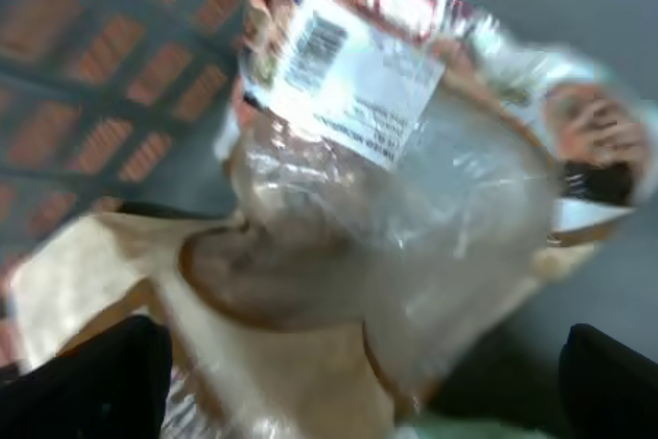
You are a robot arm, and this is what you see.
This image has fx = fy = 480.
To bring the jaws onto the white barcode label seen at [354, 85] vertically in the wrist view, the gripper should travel 3.4 centimeters up.
